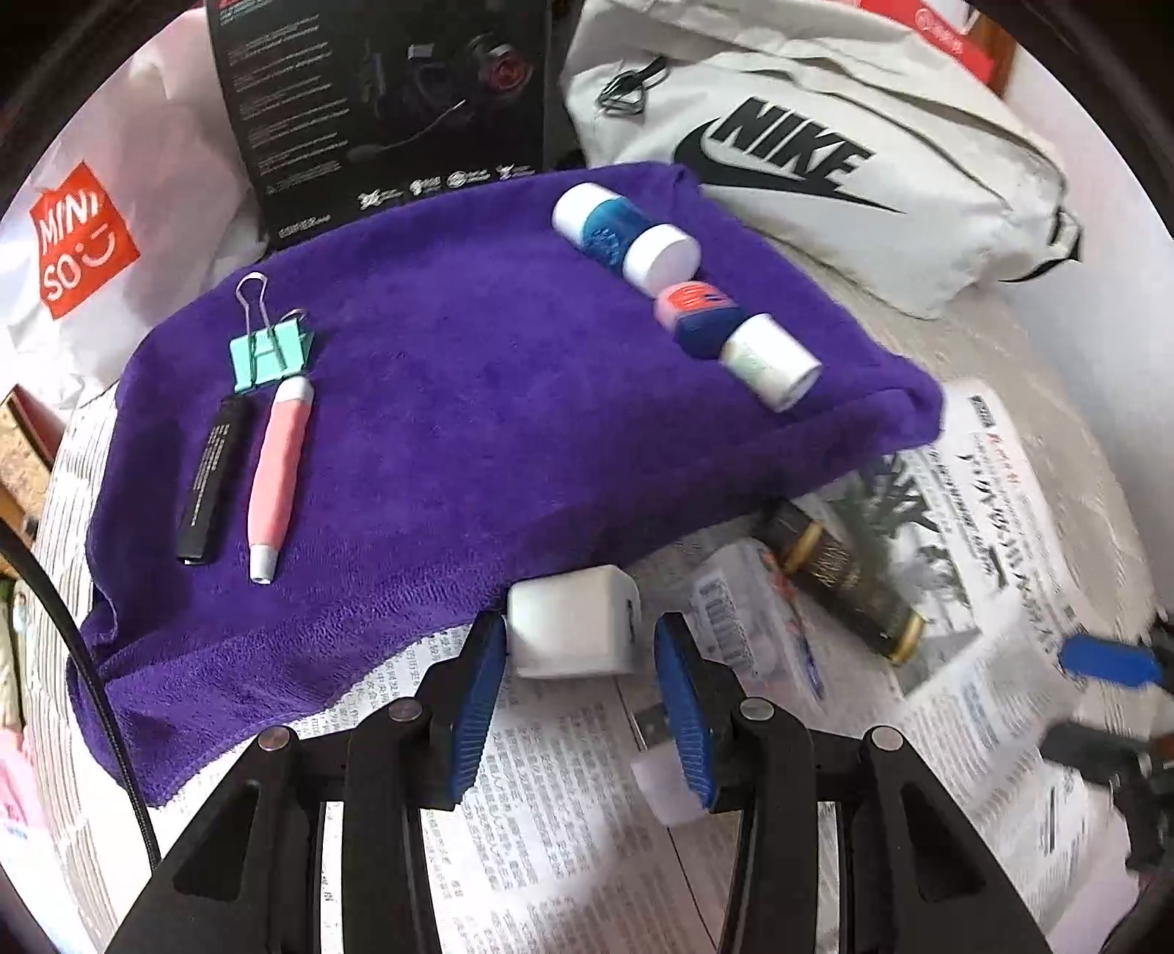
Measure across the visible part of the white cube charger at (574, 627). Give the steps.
Physical span ≈ 2.7 cm
Opposite edges: (571, 572), (577, 678)
Apparent span = √((577 − 571)² + (678 − 572)²) = 106 px
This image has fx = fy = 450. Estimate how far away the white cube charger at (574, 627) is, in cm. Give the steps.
Depth = focal length × physical span / apparent span = 450 × 2.7 / 106 = 11.5 cm
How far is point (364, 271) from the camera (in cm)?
19.9
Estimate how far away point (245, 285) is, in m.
0.171
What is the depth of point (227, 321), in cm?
17.3
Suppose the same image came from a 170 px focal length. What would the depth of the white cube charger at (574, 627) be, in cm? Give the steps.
Depth = focal length × physical span / apparent span = 170 × 2.7 / 106 = 4.3 cm
